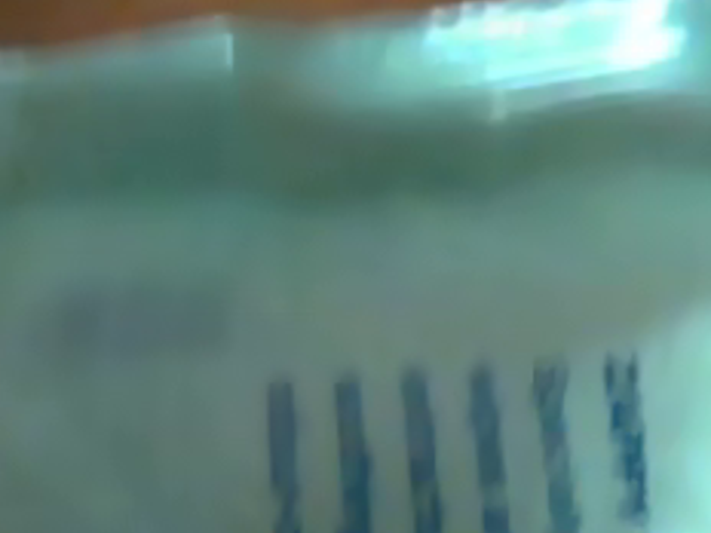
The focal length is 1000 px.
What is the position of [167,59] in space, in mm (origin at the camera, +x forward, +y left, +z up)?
(124, 23, 25)

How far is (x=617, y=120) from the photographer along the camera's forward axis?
12.4cm

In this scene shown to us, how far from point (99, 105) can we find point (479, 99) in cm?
4.7

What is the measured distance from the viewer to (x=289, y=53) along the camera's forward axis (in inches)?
4.85

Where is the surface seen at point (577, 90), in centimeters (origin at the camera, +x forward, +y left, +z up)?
(12.3, -2.7, 2.1)

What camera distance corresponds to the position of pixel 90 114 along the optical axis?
0.125m

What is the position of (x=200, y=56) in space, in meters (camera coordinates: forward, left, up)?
(0.124, 0.019, 0.025)

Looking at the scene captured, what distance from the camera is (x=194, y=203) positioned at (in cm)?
12.8

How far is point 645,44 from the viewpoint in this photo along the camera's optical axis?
12.1 centimetres

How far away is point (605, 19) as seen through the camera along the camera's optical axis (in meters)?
0.121

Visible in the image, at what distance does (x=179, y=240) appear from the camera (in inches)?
5.10

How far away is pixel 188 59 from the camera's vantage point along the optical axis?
124mm

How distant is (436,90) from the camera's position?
0.123 metres
